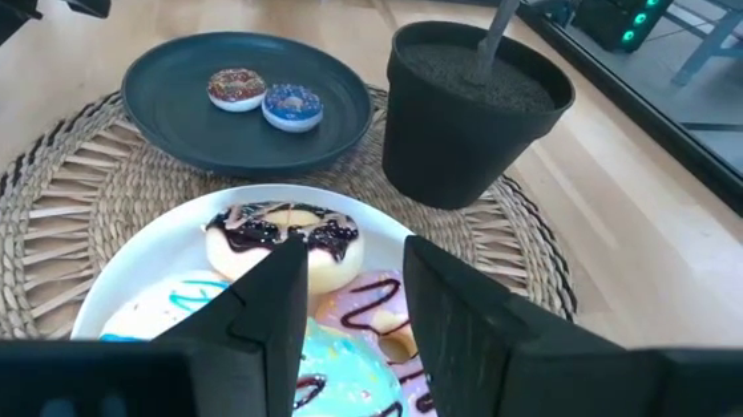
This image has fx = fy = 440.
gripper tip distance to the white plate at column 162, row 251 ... 16.2 cm
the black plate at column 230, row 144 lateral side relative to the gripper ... Left
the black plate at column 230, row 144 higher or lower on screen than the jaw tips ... Higher
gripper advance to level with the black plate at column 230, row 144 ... 22.1 cm
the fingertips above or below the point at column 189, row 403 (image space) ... Above
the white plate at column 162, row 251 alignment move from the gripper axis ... 9.6 cm to the left; 6.0 cm down
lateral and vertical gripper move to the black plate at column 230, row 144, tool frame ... 7.6 cm to the left; 2.7 cm down
